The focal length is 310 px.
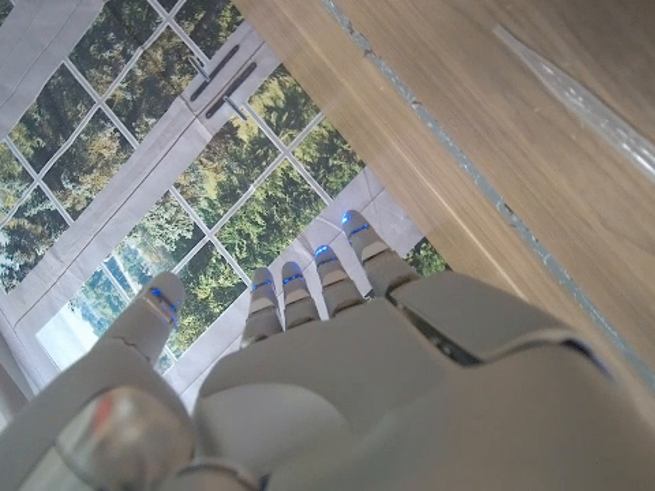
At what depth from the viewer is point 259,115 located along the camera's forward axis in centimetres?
53.9

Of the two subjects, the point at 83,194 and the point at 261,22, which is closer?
the point at 261,22

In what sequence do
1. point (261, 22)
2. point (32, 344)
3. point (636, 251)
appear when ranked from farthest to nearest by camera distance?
point (32, 344), point (261, 22), point (636, 251)

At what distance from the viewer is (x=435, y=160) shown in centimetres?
31.3

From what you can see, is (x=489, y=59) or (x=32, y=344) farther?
(x=32, y=344)

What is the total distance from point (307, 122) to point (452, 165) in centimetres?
31.6

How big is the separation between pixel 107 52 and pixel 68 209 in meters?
0.290

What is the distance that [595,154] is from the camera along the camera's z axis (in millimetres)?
168

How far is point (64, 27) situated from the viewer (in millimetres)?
550

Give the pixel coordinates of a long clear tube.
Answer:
[625, 137]

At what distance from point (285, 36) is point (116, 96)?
0.368 m

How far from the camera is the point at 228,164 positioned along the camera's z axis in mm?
540

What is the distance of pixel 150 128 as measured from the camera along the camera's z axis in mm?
543

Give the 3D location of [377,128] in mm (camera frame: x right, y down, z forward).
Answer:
(58, -130, 383)

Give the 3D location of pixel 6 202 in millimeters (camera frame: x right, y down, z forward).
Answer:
(-660, -82, 551)

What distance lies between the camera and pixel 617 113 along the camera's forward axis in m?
0.146

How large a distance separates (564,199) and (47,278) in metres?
0.783

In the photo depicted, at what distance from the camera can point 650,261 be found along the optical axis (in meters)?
0.188
